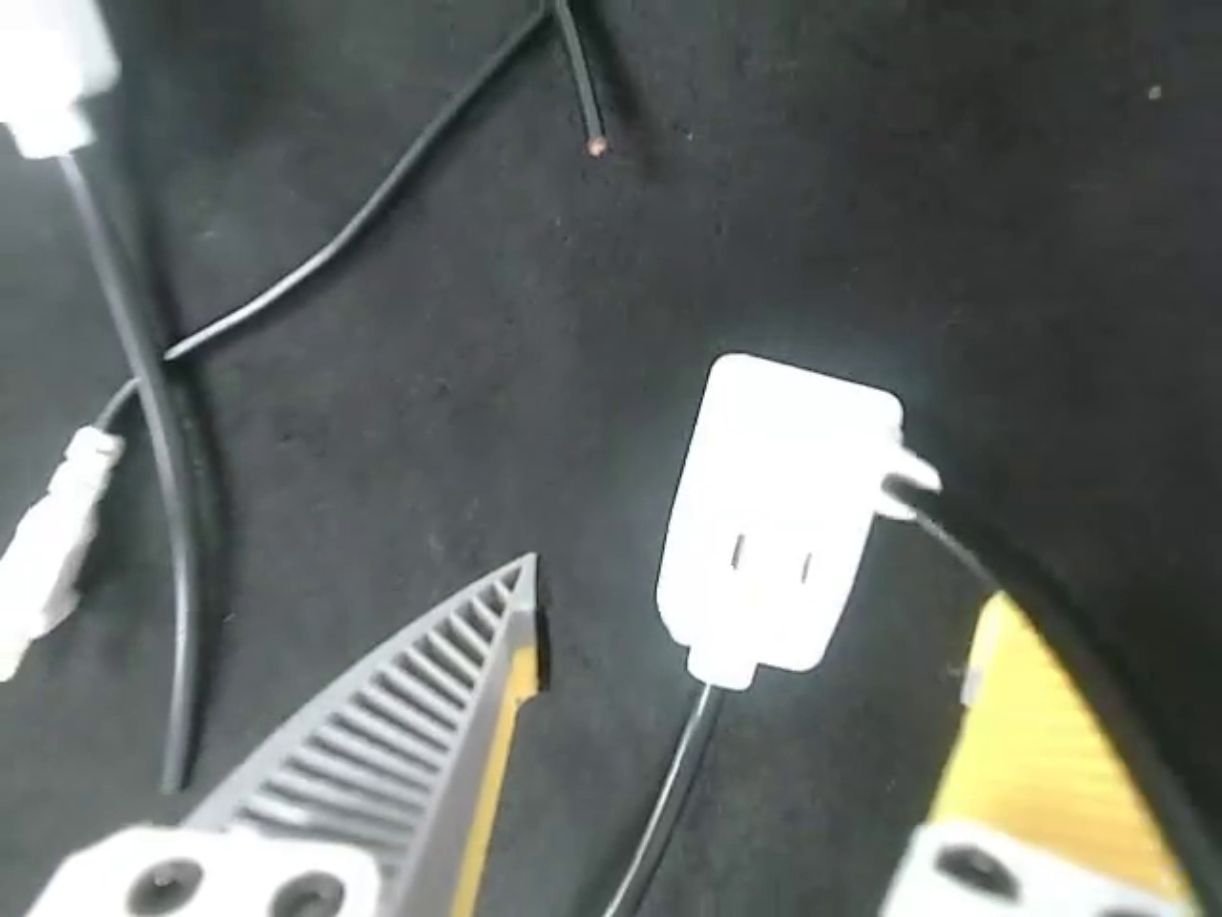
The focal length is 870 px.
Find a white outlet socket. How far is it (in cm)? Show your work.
Position in the image: (774, 518)
Edges: (759, 665), (836, 379)
Apparent span = sqrt((836 - 759)^2 + (665 - 379)^2) = 296 px
Real span ≈ 4.9 cm
Depth = focal length * real span / apparent span = 870 * 4.9 / 296 = 14.4 cm
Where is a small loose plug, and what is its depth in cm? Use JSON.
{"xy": [42, 554], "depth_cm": 16.4}
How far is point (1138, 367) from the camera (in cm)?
15.4
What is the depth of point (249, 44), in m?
0.167
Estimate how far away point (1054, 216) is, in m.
0.154
